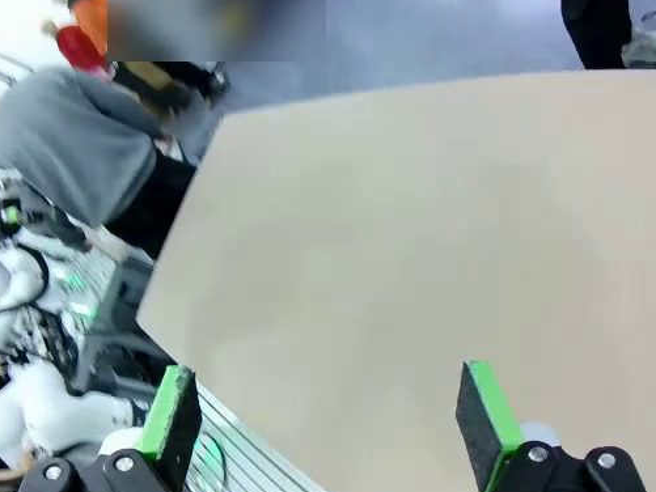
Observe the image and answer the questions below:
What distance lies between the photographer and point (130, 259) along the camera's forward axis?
2.155m

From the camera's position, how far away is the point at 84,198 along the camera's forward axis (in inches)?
50.61

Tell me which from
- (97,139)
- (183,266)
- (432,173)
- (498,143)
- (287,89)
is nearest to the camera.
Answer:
(498,143)

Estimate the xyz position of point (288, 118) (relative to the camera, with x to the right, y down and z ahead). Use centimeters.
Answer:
(-8.2, -27.1, 97.9)

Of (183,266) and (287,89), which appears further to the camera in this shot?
(287,89)

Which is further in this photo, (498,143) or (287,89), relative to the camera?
(287,89)

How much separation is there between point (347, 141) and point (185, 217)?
1.818 feet

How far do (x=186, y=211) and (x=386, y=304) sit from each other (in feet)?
2.450

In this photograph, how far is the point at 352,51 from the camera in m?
2.596

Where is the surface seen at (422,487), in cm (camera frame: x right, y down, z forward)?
(10.4, 26.3, 46.4)

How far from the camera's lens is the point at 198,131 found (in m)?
3.915

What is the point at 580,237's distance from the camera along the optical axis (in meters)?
0.449

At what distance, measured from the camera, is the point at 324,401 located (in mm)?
617

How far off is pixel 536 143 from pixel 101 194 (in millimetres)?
1217

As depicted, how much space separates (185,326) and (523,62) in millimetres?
1583

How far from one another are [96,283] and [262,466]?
1.743 m

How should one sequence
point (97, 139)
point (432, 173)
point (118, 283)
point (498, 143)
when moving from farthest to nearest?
point (118, 283) > point (97, 139) > point (432, 173) > point (498, 143)

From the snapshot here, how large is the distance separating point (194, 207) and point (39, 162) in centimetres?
54.5

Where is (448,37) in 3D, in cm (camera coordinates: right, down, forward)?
(57.7, -98.9, 205.2)

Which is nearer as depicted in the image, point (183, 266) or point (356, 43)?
point (183, 266)

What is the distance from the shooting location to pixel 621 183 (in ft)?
1.422

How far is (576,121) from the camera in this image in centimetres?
49.8

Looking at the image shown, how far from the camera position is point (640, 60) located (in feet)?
4.182
